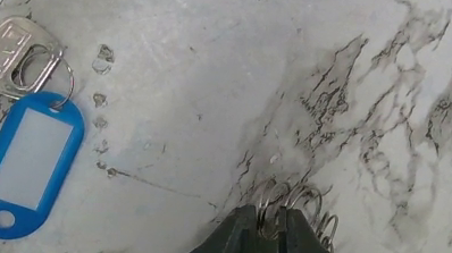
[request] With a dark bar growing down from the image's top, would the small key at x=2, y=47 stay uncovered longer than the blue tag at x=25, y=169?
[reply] no
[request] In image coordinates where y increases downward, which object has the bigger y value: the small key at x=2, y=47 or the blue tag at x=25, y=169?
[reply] the blue tag
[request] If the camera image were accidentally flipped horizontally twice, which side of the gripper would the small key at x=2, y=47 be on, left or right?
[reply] left
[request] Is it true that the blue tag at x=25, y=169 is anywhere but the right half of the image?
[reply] yes
